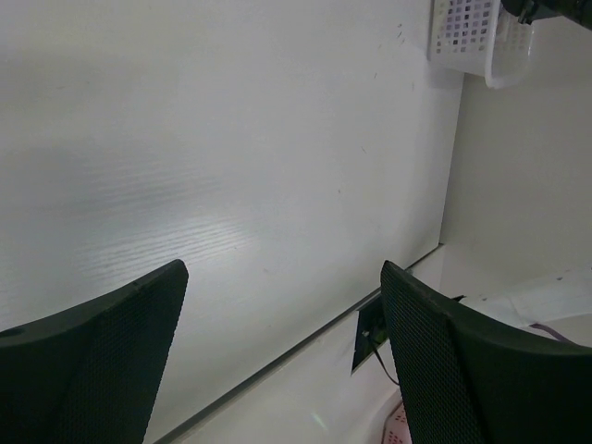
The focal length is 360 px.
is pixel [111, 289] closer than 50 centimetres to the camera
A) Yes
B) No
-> A
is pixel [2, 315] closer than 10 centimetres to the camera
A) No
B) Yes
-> A
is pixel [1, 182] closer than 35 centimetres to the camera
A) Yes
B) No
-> A
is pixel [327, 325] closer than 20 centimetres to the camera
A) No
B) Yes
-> A
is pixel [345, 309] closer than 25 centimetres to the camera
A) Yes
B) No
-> B
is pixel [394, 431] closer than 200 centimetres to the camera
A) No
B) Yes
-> B
